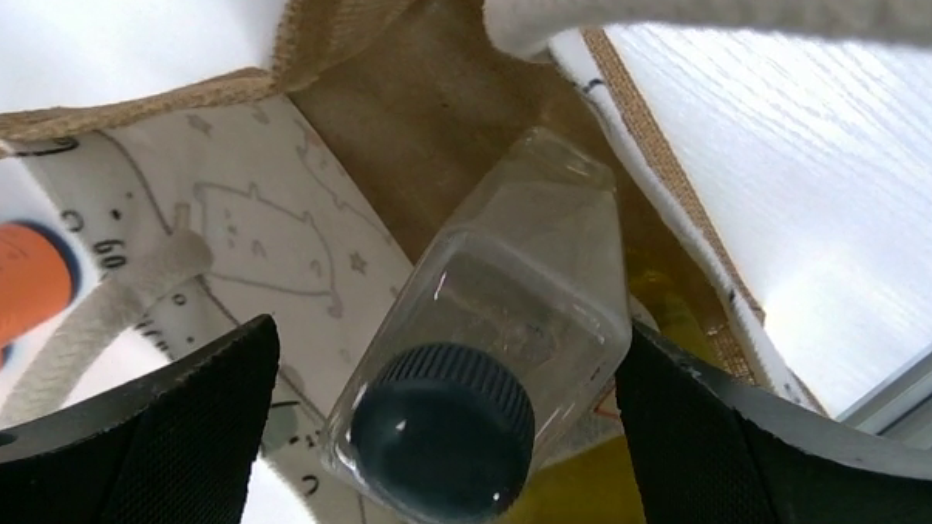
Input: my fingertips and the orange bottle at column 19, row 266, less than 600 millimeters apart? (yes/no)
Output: yes
